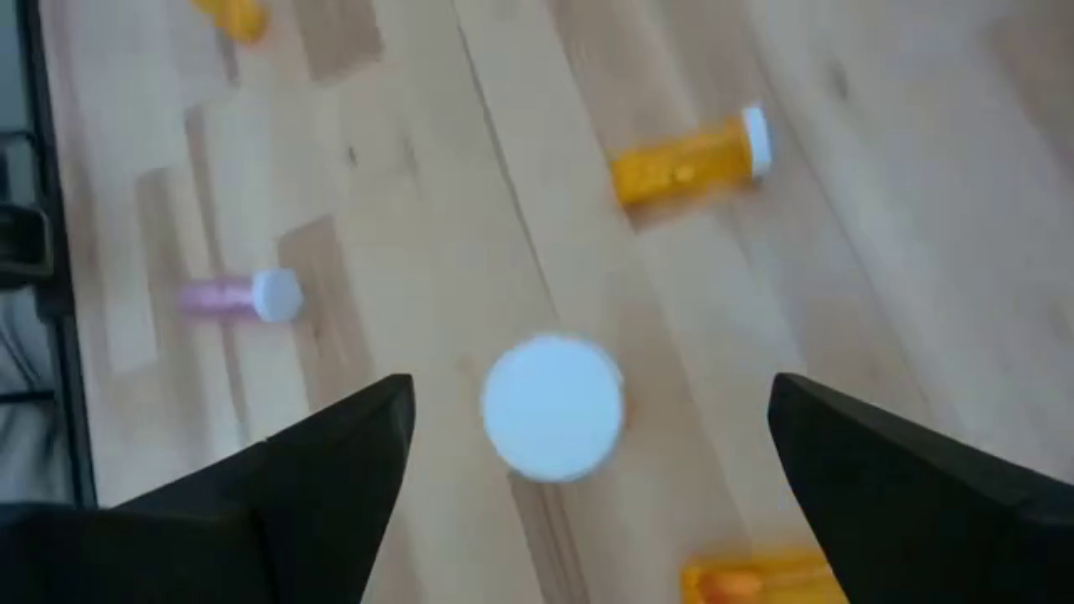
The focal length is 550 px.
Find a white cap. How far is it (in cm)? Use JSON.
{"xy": [554, 383], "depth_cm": 16.8}
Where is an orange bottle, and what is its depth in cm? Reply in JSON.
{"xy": [722, 156], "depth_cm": 21.6}
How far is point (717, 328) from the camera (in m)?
0.223
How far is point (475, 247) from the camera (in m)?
0.257
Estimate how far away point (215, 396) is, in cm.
28.5
